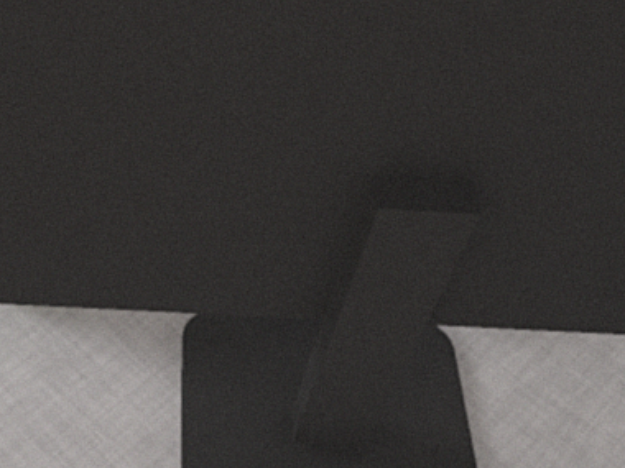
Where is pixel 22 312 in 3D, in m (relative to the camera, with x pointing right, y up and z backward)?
(-0.232, -0.064, -0.782)

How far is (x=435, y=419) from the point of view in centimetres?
78.3

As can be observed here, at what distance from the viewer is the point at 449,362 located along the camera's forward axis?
2.686ft

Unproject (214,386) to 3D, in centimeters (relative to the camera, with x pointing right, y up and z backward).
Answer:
(-7.5, -11.7, -76.3)

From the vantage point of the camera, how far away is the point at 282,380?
77.8 cm

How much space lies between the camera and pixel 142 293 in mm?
631

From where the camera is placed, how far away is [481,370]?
0.832 m

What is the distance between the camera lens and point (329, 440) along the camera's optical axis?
749mm

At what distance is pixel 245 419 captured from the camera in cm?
75.1

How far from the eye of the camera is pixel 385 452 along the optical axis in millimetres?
757

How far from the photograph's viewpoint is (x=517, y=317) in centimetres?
68.3

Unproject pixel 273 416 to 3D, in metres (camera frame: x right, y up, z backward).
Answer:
(-0.029, -0.137, -0.757)
